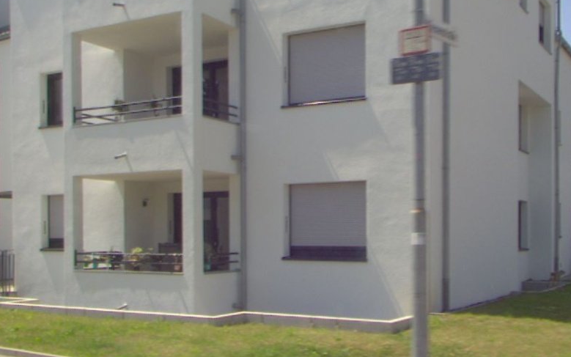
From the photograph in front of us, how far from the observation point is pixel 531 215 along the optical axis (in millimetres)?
21950

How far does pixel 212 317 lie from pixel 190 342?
3641 millimetres

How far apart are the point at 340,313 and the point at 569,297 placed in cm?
551

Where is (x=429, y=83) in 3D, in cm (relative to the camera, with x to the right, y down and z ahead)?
(111, -69, 556)

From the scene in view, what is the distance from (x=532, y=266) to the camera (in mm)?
21845

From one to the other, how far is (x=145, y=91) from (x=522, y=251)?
12360mm

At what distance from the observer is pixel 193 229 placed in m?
13.5

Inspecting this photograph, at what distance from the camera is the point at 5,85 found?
23149 mm

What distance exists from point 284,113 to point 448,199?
3609 millimetres

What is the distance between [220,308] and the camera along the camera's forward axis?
1408 cm

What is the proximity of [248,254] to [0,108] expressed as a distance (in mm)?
12325

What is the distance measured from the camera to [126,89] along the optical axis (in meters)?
16.7

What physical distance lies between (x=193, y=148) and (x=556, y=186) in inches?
522

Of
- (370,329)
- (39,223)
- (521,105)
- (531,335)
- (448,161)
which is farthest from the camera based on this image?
(521,105)

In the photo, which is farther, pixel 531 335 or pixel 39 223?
pixel 39 223

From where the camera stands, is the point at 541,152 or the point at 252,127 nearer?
the point at 252,127

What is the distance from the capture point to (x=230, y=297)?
1437 cm

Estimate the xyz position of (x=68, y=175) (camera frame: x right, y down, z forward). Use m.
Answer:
(-4.54, -0.04, 15.34)

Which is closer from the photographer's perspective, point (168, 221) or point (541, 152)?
point (168, 221)

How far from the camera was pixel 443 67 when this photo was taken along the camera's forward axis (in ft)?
18.2

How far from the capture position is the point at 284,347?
33.1ft

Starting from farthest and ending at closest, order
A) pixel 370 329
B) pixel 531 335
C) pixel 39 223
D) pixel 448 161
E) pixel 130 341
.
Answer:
pixel 39 223
pixel 448 161
pixel 370 329
pixel 531 335
pixel 130 341

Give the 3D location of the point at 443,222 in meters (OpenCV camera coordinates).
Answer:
(2.94, 0.79, 13.22)
